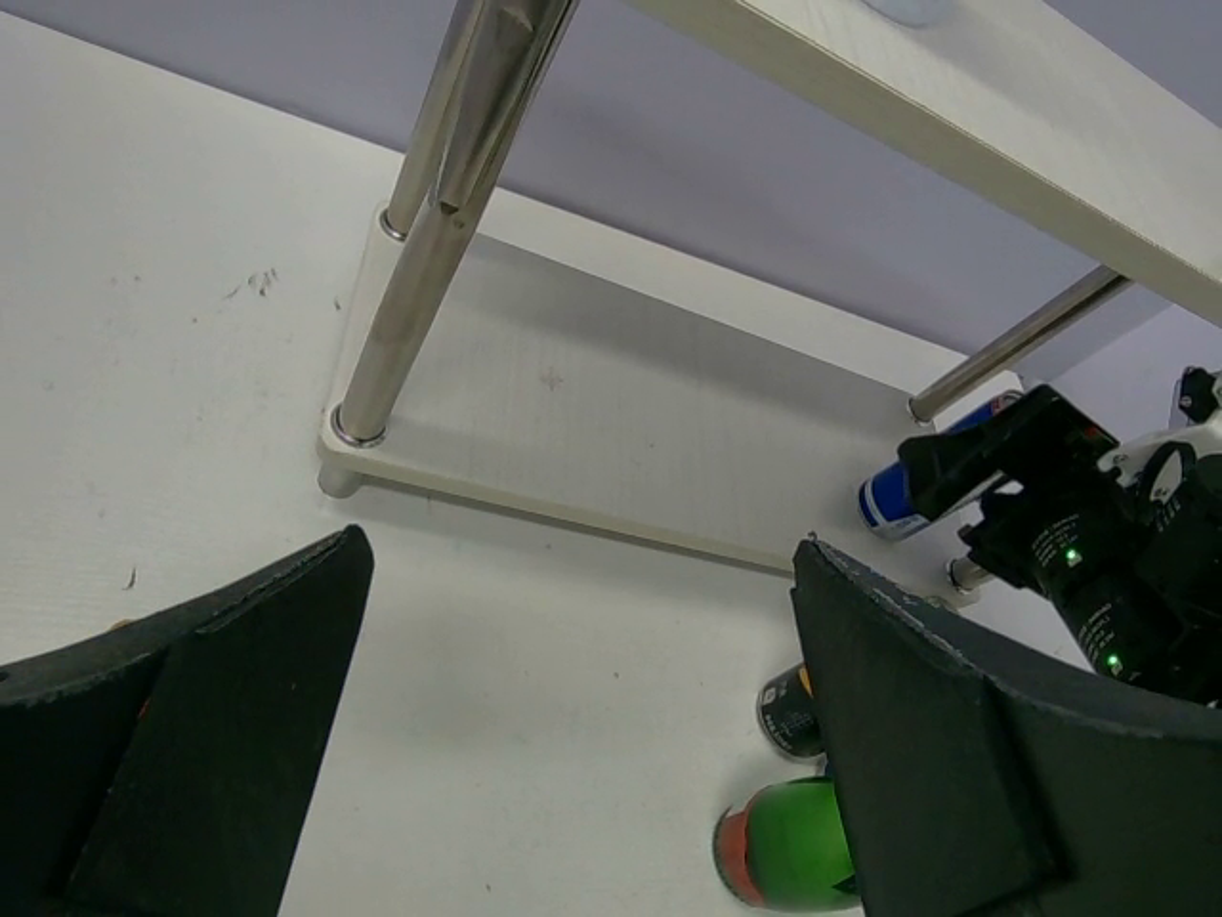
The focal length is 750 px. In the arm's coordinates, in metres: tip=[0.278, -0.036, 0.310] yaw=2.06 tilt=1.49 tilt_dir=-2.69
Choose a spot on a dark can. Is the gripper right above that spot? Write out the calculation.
Dark can: at (787, 698)
Spot straight below the gripper: (325, 797)
Gap right in the image: about 0.269 m
Gap up in the image: about 0.080 m
Image right, in the arm's axes = (cos(yaw), sin(yaw)) = (cos(2.06), sin(2.06)) = (-0.470, 0.883)
Image up, in the arm's axes = (-sin(yaw), cos(yaw)) = (-0.883, -0.470)
Move = gap right * image right + gap up * image up = 0.269 * (-0.470, 0.883) + 0.080 * (-0.883, -0.470) = (-0.197, 0.200) m
Goal = tip + move = (0.278, -0.036) + (-0.197, 0.200) = (0.081, 0.164) m
Distance to move = sqrt((-0.197)^2 + 0.200^2) = 0.281 m
Lined up (within 0.02 m)? 0.281 >= 0.02, so no
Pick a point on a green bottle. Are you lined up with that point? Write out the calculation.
Green bottle: at (778, 849)
Spot straight below the gripper: (325, 797)
Gap right in the image: about 0.230 m
Gap up in the image: about -0.014 m
Image right, in the arm's axes = (cos(yaw), sin(yaw)) = (cos(2.06), sin(2.06)) = (-0.470, 0.883)
Image up, in the arm's axes = (-sin(yaw), cos(yaw)) = (-0.883, -0.470)
Move = gap right * image right + gap up * image up = 0.230 * (-0.470, 0.883) + (-0.014) * (-0.883, -0.470) = (-0.096, 0.210) m
Goal = tip + move = (0.278, -0.036) + (-0.096, 0.210) = (0.182, 0.174) m
Distance to move = sqrt((-0.096)^2 + 0.210^2) = 0.231 m
Lined up (within 0.02 m)? 0.231 >= 0.02, so no
